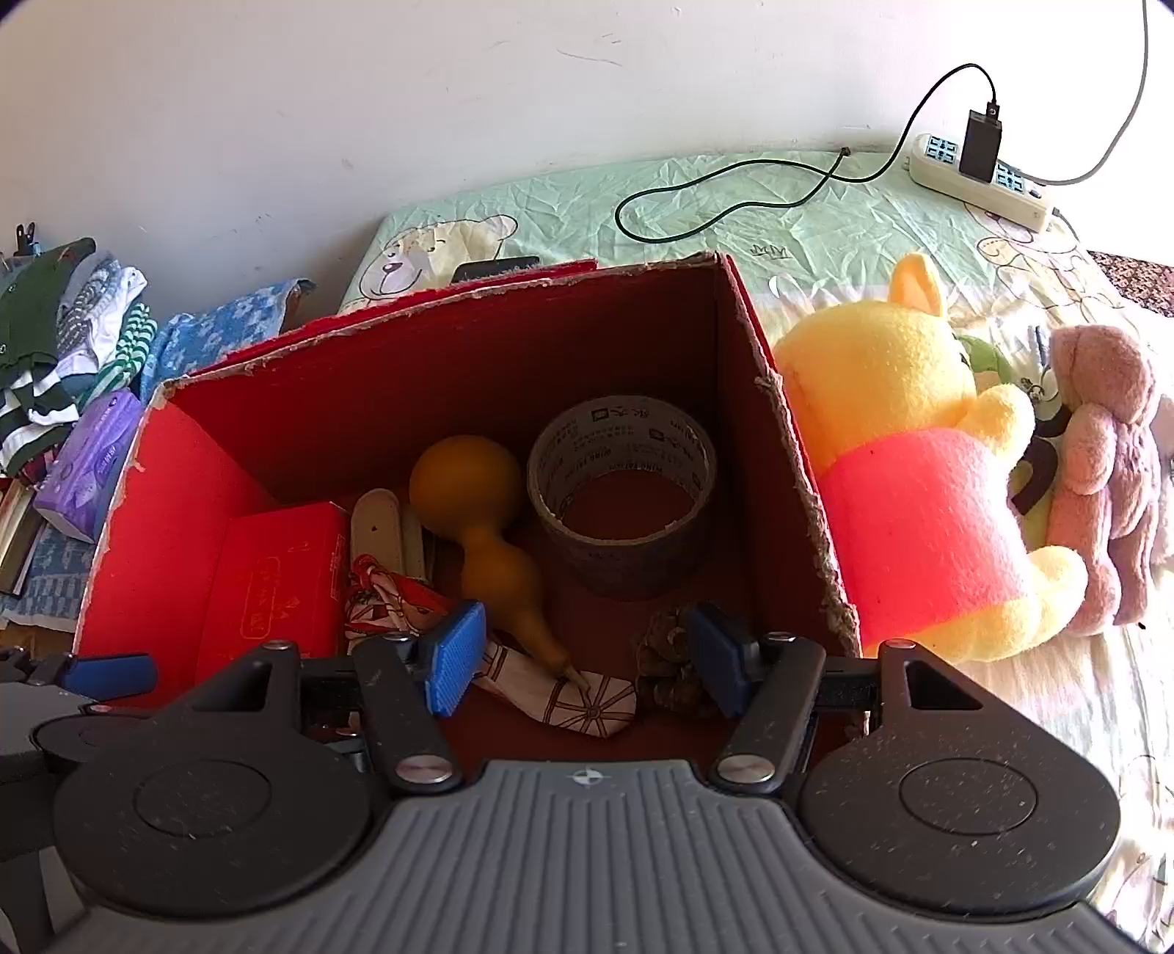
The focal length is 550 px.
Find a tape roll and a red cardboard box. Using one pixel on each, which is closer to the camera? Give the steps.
Tape roll: pixel (625, 432), depth ≈ 27.8 cm
Red cardboard box: pixel (279, 584), depth ≈ 24.8 cm
Depths: 24.8 < 27.8
Closer to the camera: red cardboard box
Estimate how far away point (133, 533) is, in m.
0.197
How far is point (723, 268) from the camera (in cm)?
19.3
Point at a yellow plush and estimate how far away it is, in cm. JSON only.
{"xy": [910, 455], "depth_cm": 17.0}
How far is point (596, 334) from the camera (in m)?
0.233
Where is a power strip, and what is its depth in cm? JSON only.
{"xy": [1012, 197], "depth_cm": 37.5}
